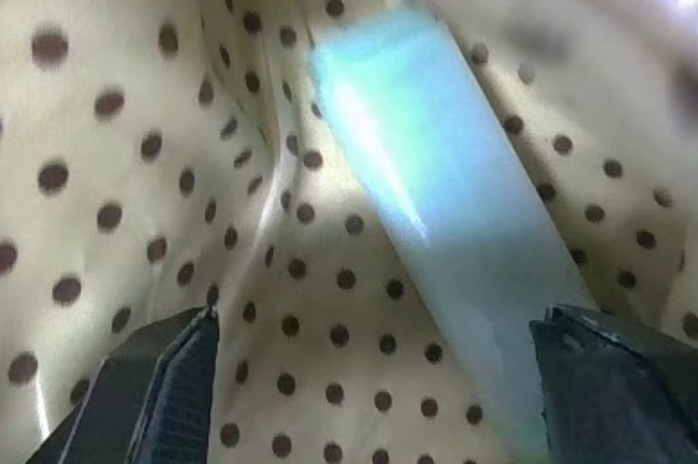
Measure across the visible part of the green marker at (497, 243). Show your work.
True size ≈ 2.6 cm
Opposite edges: (418, 286), (549, 215)
Size in the image = √((549 − 418)² + (286 − 215)²) = 149 px
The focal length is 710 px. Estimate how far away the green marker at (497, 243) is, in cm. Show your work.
Distance from the camera = focal length × true size / size in the image = 710 × 2.6 / 149 = 12.4 cm
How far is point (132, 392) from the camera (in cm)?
7.3
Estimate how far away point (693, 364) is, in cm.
7.6
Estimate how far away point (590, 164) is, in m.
0.134
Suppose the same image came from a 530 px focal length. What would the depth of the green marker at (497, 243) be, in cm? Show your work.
Distance from the camera = focal length × true size / size in the image = 530 × 2.6 / 149 = 9.2 cm
